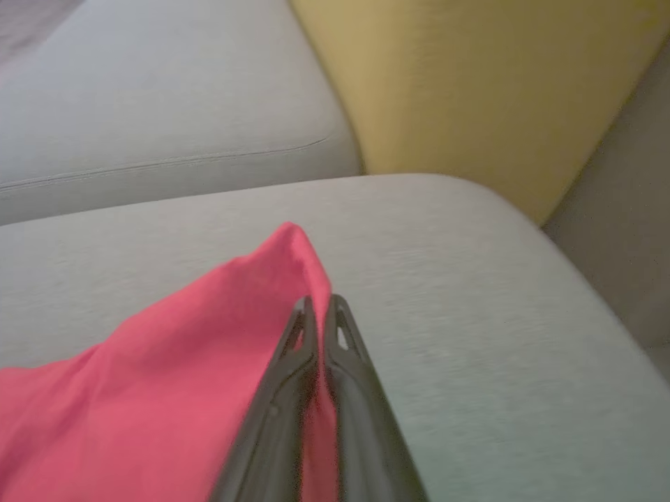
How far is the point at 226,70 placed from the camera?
0.530 meters

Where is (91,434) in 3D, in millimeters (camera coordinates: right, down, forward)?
(-112, 85, 144)

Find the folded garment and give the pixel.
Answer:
(147,376)

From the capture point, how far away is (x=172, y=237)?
265 mm

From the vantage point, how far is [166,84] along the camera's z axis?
49.4cm

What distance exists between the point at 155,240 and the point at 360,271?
16.1 centimetres

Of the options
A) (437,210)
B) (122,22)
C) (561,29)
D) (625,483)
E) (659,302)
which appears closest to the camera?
(625,483)

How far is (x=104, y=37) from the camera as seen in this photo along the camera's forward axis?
641 millimetres

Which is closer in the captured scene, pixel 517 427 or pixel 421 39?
pixel 517 427

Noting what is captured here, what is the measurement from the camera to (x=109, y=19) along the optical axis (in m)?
0.730

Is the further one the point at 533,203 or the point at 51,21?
the point at 51,21

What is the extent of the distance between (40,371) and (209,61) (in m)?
0.523

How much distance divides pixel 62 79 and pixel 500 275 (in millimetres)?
673

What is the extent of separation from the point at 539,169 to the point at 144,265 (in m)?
0.479

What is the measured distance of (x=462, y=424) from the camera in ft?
0.567

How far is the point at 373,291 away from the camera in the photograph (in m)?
0.230

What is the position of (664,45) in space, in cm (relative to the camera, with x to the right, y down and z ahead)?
(35.1, -22.0, 38.1)

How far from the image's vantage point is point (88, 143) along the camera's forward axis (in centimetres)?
41.4
